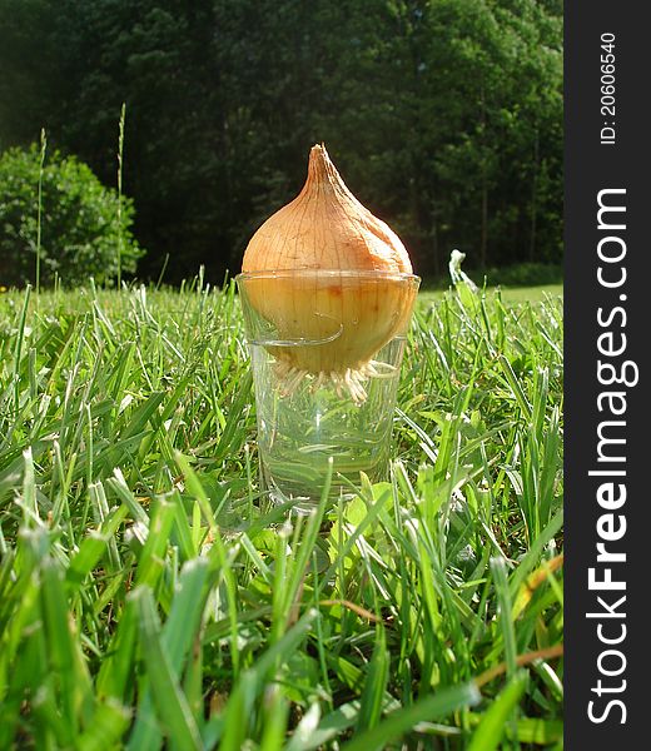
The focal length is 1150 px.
Query: How wide is the onion at (329,280), for grasping purposes?
[A] 0.06 m
[B] 0.13 m
[C] 0.01 m
[D] 0.03 m
Result: [A]
Query: The glass rim at (327,274) length?
[A] 0.07 m
[B] 0.03 m
[C] 0.05 m
Result: [A]
Query: What is the longest dimension of the onion at (329,280)?
[A] 0.10 m
[B] 0.05 m
Result: [A]
